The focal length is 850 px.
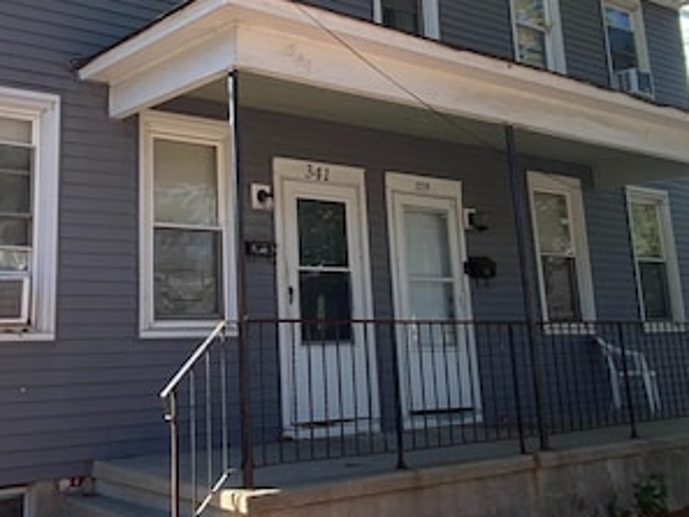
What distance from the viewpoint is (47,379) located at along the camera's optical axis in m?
5.99

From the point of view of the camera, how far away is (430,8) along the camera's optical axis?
9.38 meters

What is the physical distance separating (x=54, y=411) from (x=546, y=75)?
4.84 metres

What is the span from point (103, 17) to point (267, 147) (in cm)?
184

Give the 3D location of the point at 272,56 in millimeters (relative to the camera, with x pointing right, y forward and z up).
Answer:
(-479, 5603, 1352)

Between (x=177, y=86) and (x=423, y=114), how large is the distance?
2.70 metres

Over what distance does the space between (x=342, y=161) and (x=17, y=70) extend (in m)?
3.22

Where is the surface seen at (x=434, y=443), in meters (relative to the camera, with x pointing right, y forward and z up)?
(0.68, 7.20, -1.44)

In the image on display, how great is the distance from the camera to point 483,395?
29.9 ft

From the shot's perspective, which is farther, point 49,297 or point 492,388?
point 492,388

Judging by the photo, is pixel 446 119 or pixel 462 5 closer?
pixel 446 119

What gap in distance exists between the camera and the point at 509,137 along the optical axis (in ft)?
24.1

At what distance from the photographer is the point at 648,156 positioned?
951 centimetres

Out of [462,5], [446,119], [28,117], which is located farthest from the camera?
[462,5]

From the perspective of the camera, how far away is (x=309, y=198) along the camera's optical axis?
785 cm

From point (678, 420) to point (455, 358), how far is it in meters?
2.28

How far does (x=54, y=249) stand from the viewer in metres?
6.11

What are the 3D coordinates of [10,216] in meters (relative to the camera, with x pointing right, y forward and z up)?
(-2.45, 6.01, 0.29)

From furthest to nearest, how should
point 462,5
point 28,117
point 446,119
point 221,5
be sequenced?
point 462,5 → point 446,119 → point 28,117 → point 221,5

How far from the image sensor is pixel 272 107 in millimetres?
7451

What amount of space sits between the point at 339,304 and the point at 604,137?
9.84 feet

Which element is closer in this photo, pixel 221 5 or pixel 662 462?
pixel 221 5

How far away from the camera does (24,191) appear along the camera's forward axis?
6.09 metres
